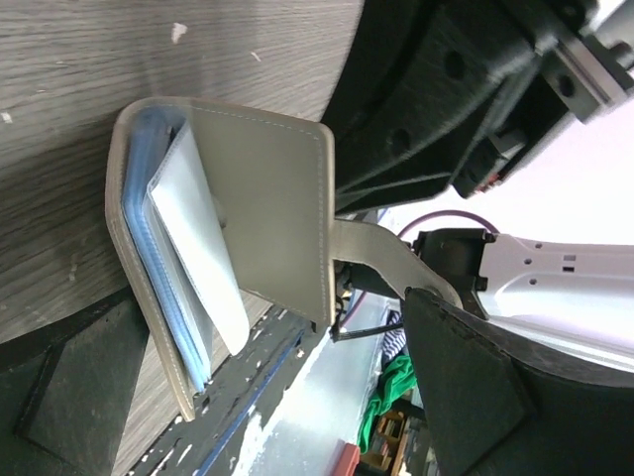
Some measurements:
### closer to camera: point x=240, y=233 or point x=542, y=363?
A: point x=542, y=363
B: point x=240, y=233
A: point x=542, y=363

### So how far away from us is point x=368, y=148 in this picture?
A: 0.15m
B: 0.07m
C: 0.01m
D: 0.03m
A: 0.15m

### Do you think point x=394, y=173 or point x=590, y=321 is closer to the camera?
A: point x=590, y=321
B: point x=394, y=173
B: point x=394, y=173

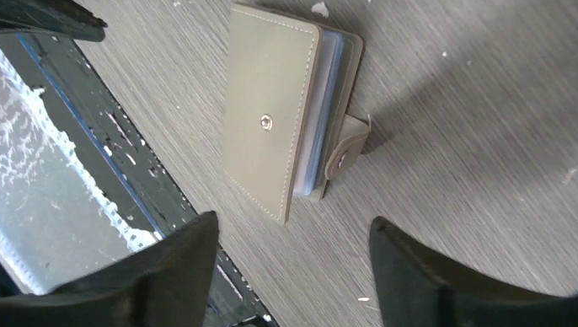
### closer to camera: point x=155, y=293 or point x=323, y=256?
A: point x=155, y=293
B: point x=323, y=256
A: point x=155, y=293

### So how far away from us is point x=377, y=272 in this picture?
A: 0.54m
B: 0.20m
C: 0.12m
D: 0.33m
C: 0.12m

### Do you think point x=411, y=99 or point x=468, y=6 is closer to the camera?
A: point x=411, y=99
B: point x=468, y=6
B: point x=468, y=6

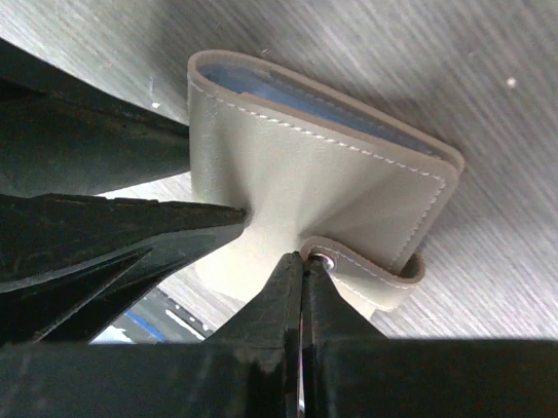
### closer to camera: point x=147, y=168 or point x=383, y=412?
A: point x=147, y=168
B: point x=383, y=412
B: point x=383, y=412

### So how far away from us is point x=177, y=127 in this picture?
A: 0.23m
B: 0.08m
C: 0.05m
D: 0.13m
D: 0.13m

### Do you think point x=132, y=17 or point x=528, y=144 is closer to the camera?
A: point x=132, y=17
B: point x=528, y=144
B: point x=528, y=144

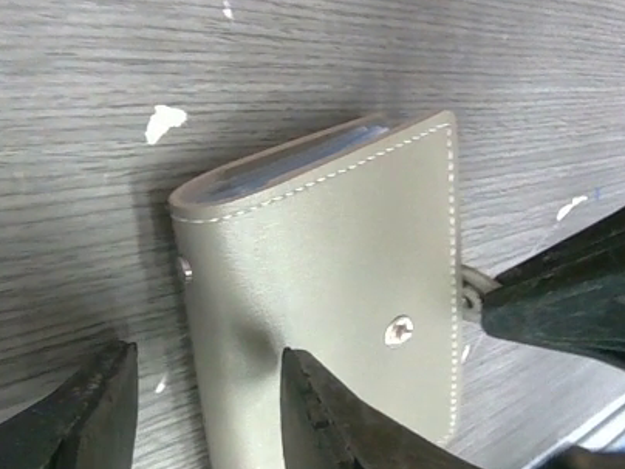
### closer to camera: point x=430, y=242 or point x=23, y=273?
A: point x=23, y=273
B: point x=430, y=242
A: point x=23, y=273

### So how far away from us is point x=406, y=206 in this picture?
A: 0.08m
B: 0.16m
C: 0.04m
B: 0.16m

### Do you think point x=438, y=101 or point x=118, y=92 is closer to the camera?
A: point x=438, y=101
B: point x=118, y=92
B: point x=118, y=92

